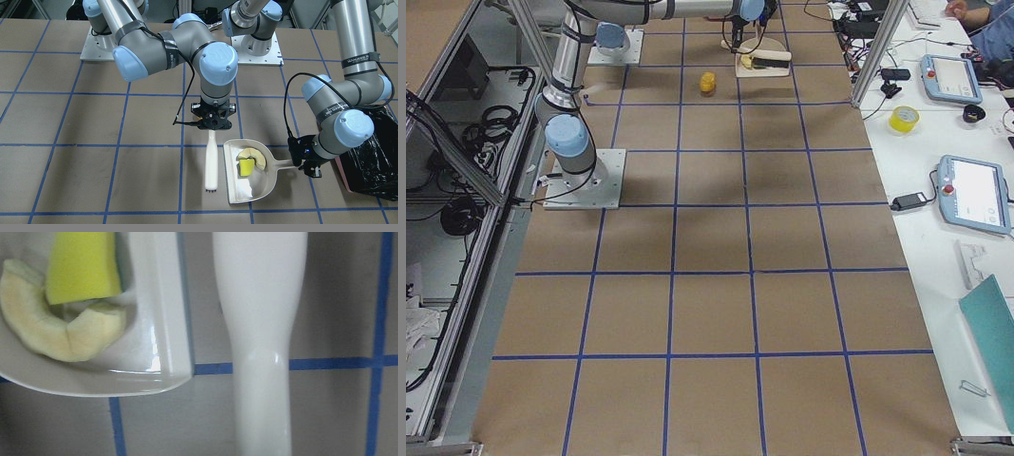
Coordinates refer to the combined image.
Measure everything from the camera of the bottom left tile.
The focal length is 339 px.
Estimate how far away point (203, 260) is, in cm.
28.0
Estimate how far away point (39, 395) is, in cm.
32.3
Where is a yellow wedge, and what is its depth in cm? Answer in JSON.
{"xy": [82, 263], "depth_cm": 25.9}
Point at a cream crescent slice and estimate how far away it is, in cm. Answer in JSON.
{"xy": [62, 328], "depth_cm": 27.1}
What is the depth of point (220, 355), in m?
0.303
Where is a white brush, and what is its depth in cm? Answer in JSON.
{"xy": [261, 357], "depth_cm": 13.8}
